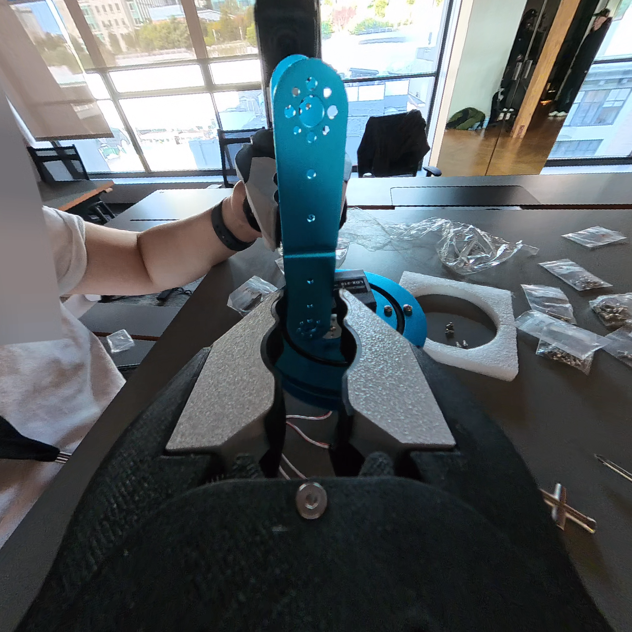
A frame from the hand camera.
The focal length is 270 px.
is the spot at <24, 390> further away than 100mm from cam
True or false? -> true
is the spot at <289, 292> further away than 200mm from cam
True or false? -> false
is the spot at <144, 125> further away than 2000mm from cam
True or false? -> true
